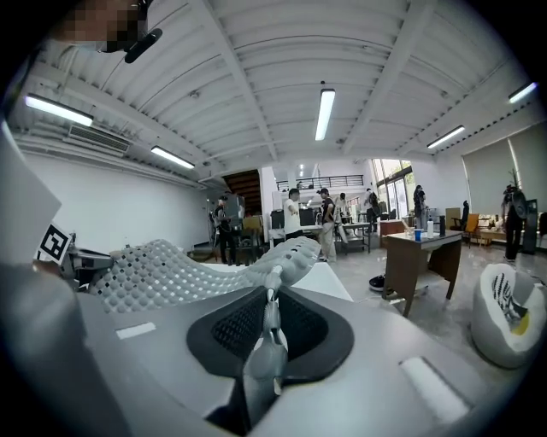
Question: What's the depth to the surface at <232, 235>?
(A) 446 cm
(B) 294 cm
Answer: (B)

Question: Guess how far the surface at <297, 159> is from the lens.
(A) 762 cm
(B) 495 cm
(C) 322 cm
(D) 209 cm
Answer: (C)

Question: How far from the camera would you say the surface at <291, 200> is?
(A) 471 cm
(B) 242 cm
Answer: (B)

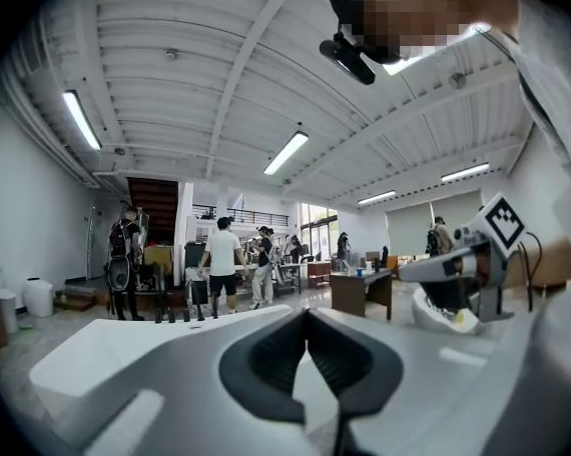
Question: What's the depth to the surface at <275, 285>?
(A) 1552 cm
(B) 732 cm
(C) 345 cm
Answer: (C)

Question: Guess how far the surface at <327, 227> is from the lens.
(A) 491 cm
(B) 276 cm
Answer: (A)

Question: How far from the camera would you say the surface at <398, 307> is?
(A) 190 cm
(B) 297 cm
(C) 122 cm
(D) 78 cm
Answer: (A)

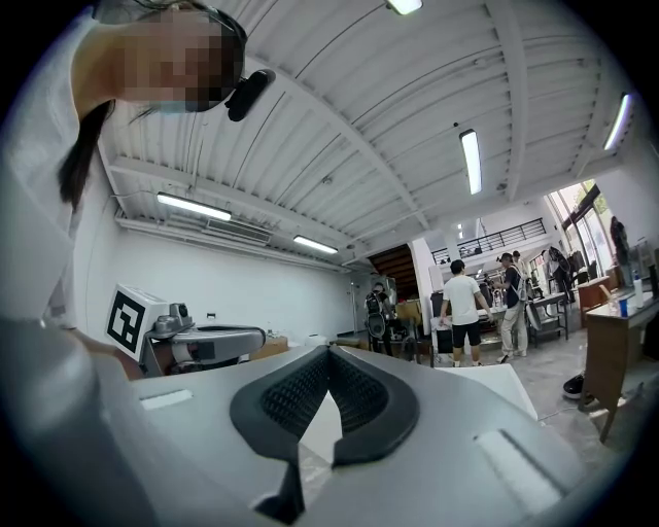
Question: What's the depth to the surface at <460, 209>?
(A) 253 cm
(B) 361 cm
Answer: (A)

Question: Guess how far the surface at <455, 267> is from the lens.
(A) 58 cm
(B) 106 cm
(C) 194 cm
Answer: (C)

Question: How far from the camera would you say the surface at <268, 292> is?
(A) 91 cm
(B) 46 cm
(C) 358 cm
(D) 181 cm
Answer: (C)

